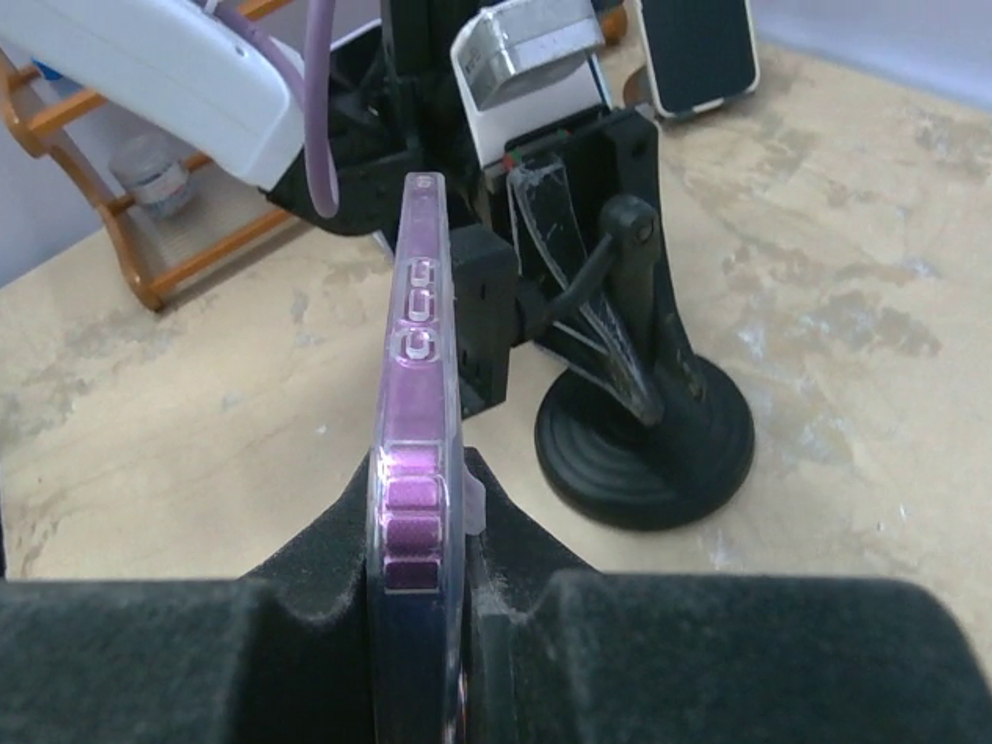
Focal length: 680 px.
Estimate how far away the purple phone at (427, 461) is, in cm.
8.2
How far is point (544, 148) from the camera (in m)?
0.27
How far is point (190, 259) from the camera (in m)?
0.56
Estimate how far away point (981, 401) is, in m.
0.33
